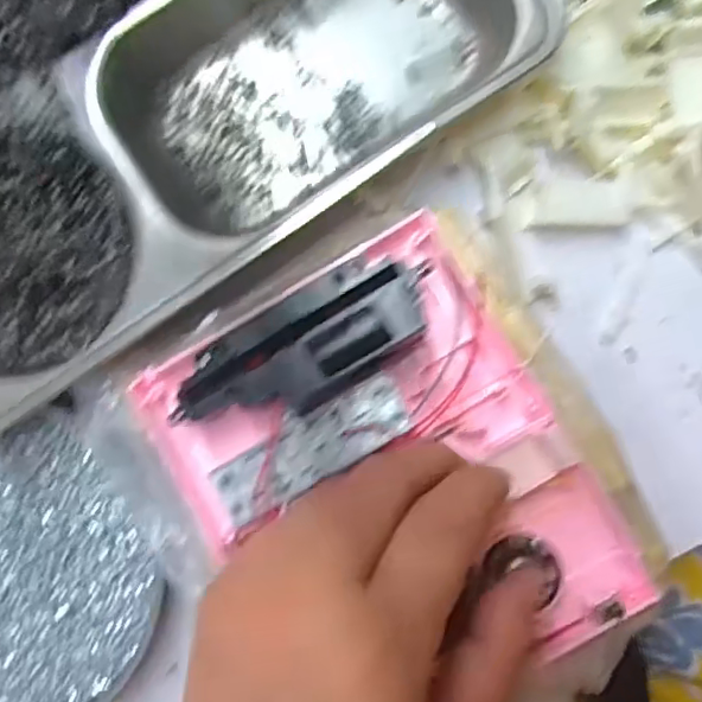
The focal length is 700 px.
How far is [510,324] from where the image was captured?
0.853 feet

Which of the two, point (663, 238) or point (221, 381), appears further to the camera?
point (663, 238)

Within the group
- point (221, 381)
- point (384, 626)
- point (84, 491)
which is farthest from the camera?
point (84, 491)

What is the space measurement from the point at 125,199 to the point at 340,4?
12.9cm

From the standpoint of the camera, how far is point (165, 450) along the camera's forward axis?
0.859 feet

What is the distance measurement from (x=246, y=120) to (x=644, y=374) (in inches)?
7.88

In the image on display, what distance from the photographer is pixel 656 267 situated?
0.293 metres

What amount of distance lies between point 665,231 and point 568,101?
0.230ft

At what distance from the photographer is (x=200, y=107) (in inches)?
11.74

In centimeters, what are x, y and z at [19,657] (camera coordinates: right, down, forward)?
(-13.2, 12.2, 27.7)

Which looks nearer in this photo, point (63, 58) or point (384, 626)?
point (384, 626)

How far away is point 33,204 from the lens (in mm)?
271

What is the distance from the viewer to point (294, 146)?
0.971 ft

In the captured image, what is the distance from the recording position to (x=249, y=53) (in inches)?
11.83

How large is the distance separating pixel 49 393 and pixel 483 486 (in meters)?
0.163

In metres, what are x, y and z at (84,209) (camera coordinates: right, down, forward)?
(-0.104, -0.055, 0.271)

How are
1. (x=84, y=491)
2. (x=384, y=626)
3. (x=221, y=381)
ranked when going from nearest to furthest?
1. (x=384, y=626)
2. (x=221, y=381)
3. (x=84, y=491)

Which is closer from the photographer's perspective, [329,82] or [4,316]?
[4,316]

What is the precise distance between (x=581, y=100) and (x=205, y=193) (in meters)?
0.155

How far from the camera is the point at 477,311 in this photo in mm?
255

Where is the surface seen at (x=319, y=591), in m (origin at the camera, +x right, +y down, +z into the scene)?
(-0.008, 0.063, 0.183)

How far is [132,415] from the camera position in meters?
0.262

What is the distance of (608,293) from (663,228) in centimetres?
3.6
